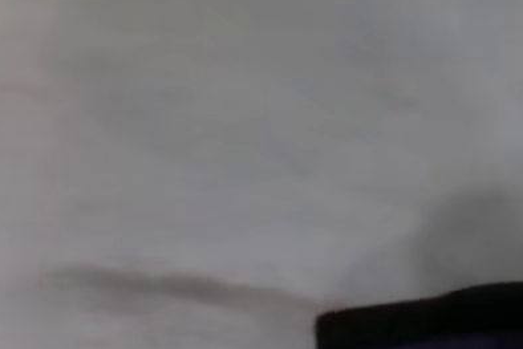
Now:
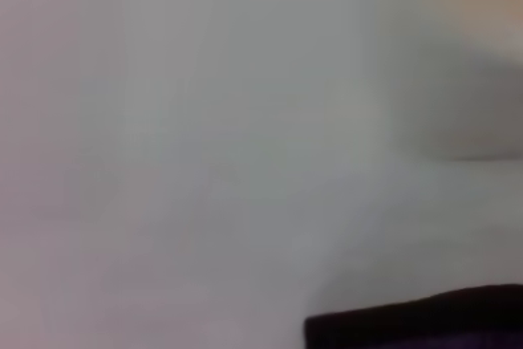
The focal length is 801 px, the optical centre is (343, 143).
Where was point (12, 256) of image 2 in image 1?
out of view
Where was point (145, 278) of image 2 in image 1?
out of view
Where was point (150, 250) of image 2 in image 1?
out of view
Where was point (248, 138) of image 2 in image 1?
out of view
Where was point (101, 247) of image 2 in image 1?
out of view
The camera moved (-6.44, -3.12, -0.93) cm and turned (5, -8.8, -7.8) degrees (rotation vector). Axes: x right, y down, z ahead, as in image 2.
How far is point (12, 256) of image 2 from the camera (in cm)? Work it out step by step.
Same point in image 1: out of view, so can't triangulate
Depth by eye: about 22.6 cm
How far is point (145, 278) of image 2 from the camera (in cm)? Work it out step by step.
Same point in image 1: out of view, so can't triangulate
Depth by eye: about 22.9 cm
